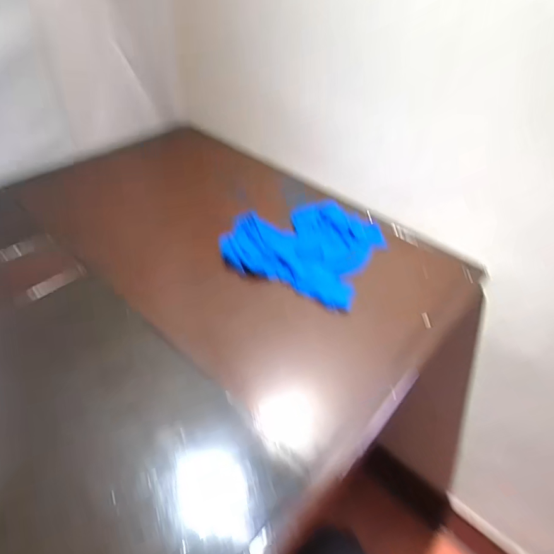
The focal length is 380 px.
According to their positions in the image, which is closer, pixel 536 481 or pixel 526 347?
pixel 526 347

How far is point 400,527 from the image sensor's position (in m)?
1.016

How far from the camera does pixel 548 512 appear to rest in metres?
0.748

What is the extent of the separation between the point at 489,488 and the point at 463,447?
10.4 cm

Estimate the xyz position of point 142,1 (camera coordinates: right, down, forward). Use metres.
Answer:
(-0.241, -0.495, 0.679)

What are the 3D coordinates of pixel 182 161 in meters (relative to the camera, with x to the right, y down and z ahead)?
(-0.243, -0.294, 0.965)

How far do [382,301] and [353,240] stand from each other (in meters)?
0.191

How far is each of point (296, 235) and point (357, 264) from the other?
0.334ft

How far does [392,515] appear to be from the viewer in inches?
40.25

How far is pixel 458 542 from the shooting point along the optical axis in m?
0.945

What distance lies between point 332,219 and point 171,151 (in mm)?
572

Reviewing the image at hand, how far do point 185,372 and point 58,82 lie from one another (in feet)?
2.348

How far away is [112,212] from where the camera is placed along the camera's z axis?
1.026m

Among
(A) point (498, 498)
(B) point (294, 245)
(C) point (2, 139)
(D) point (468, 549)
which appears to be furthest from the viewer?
(D) point (468, 549)

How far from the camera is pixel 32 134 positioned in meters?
0.631

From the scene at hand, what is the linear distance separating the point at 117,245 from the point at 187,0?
2.951ft

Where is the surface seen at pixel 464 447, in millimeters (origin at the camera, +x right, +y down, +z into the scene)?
(412, 374, 830)

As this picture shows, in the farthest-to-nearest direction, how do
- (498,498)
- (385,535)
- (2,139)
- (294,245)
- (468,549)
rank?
(385,535) → (468,549) → (498,498) → (2,139) → (294,245)

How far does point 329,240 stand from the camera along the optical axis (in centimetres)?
56.1

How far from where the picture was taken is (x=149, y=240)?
1.029 meters

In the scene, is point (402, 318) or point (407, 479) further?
point (407, 479)

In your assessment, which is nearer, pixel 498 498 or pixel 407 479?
pixel 498 498

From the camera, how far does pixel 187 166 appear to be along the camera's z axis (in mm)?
964
